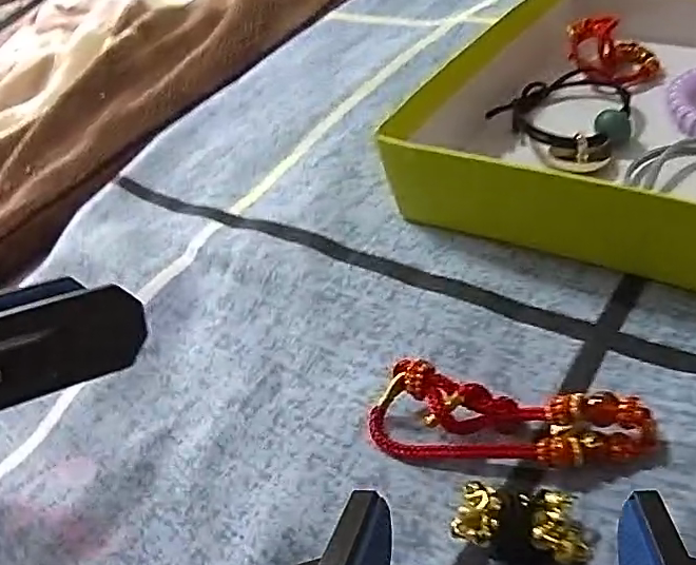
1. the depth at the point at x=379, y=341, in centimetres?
18.2
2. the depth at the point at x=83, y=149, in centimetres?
55.1
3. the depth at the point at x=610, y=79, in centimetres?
22.7
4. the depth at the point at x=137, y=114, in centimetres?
57.0
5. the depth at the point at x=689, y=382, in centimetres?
13.6
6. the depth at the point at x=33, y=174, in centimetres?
56.6
